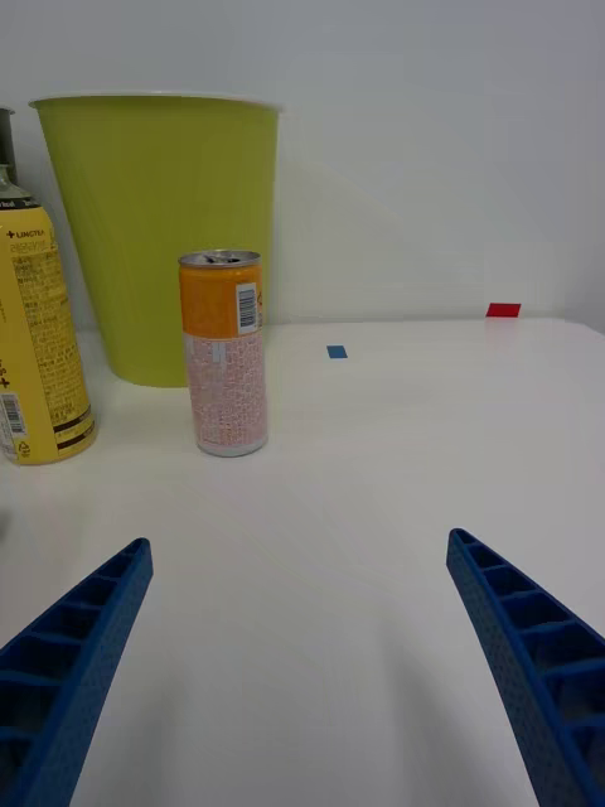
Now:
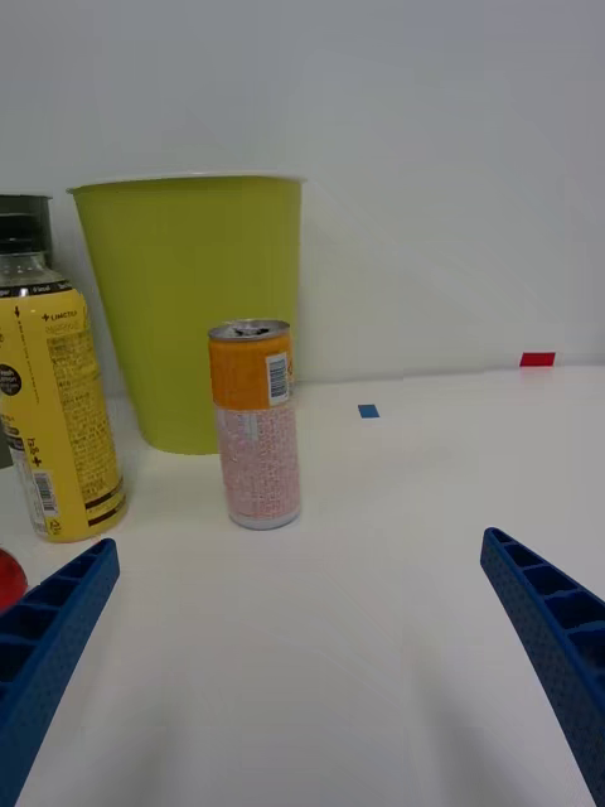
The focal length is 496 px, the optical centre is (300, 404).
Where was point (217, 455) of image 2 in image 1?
[186, 388]
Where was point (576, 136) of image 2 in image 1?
[559, 81]
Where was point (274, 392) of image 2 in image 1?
[243, 322]
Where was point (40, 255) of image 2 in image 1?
[3, 168]
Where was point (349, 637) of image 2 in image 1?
[306, 551]
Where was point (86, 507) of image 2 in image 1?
[55, 430]
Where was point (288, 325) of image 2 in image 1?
[258, 256]
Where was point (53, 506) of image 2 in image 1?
[22, 428]
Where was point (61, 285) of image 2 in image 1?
[26, 202]
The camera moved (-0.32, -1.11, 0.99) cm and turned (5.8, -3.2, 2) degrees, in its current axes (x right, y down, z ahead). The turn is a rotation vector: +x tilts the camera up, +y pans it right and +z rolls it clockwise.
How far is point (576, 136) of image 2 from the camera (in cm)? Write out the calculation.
Match in image 1: (559, 81)
Lens distortion: small
Corrected for the turn = (559, 81) rotated by (-5.8, 3.2, -2) degrees = (568, 131)
Disparity in x = 568 - 576 = -8 px, too small to triangulate
Estimated depth ≈ 53.5 cm
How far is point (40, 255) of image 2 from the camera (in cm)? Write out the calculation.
Match in image 1: (3, 168)
Lens distortion: small
Corrected for the turn = (3, 168) rotated by (-5.8, 3.2, -2) degrees = (44, 242)
Disparity in y = 242 - 255 = -13 px
Pixels from centre = 242 - 404 = -162 px
Depth = (focal length * move down - pixels from centre * move ahead) / disparity = (496 * (-1.11) - (-162) * 0.99) / (-13) = (-550.56 - (-160.38)) / (-13) = -390.18 / (-13) = 30.0 cm
